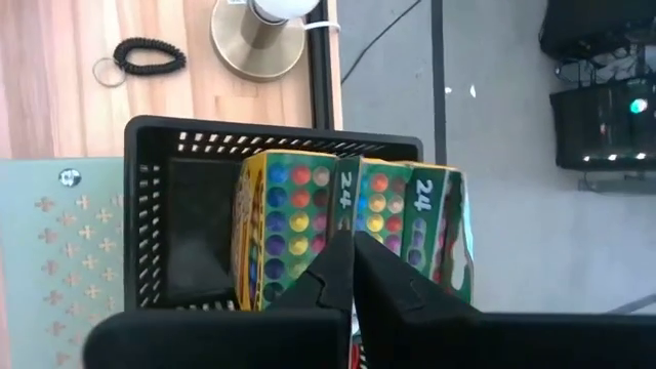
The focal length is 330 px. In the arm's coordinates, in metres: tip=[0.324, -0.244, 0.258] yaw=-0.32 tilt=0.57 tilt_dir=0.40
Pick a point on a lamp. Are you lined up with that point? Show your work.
Lamp: at (258, 27)
Spot straight below the gripper: (263, 215)
Gap right in the image ≈ 0.018 m
Gap up in the image ≈ 0.164 m
Image right, in the arm's axes = (cos(yaw), sin(yaw)) = (cos(-0.32), sin(-0.32)) = (0.949, -0.315)
Image up, in the arm's axes = (-sin(yaw), cos(yaw)) = (0.315, 0.949)
Move = gap right × image right + gap up × image up = 0.018 × (0.949, -0.315) + 0.164 × (0.315, 0.949) = (0.069, 0.150) m
New position = tip + move = (0.324, -0.244) + (0.069, 0.150) = (0.393, -0.094) m
Distance to move = √(0.069² + 0.150²) = 0.165 m
Lined up (within 0.02 m)? 0.165 ≥ 0.02, so no
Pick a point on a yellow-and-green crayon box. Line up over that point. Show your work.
Yellow-and-green crayon box: at (370, 180)
Spot straight below the gripper: (263, 215)
Gap right in the image ≈ 0.014 m
Gap up in the image ≈ 0.021 m
Image right, in the arm's axes = (cos(yaw), sin(yaw)) = (cos(-0.32), sin(-0.32)) = (0.949, -0.315)
Image up, in the arm's axes = (-sin(yaw), cos(yaw)) = (0.315, 0.949)
Move = gap right × image right + gap up × image up = 0.014 × (0.949, -0.315) + 0.021 × (0.315, 0.949) = (0.020, 0.016) m
New position = tip + move = (0.324, -0.244) + (0.020, 0.016) = (0.344, -0.228) m
Distance to move = √(0.020² + 0.016²) = 0.026 m
Lined up before the move (within 0.02 m)? 0.026 ≥ 0.02, so no
